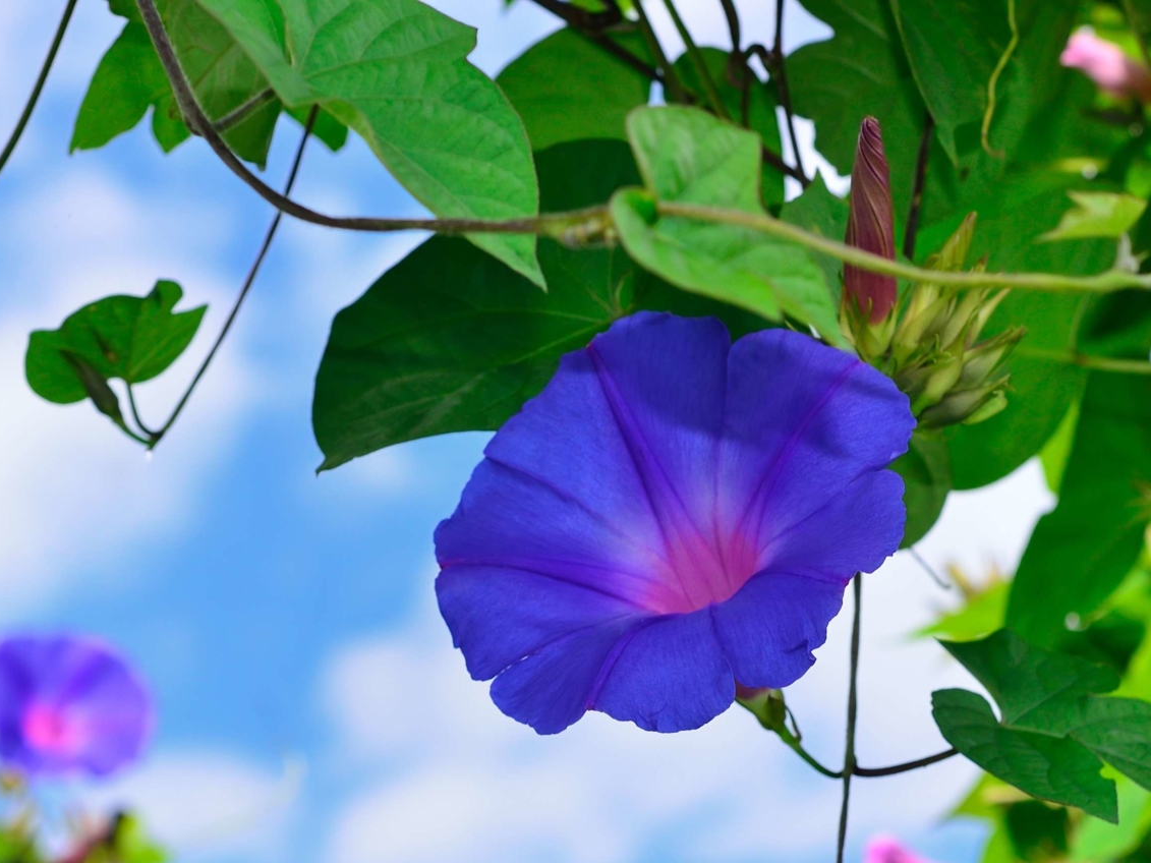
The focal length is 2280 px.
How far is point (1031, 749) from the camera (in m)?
0.367
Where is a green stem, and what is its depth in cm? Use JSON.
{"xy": [988, 278], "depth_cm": 33.3}
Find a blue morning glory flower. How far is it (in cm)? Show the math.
Position in the image: (672, 521)
Edges: (464, 657), (890, 384)
Apparent size = √((890 − 464)² + (657 − 384)²) = 506 px
Physical size ≈ 7.8 cm
Depth = focal length × physical size ÷ apparent size = 2280 × 7.8 ÷ 506 = 35.1 cm
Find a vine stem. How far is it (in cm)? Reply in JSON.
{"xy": [840, 831], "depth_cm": 36.5}
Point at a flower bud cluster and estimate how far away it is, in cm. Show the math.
Position in the image: (945, 345)
Edges: (945, 424), (965, 220)
Apparent size = √((965 − 945)² + (424 − 220)²) = 205 px
Physical size ≈ 3.2 cm
Depth = focal length × physical size ÷ apparent size = 2280 × 3.2 ÷ 205 = 35.6 cm
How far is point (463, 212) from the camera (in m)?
0.322
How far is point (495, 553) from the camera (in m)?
0.356
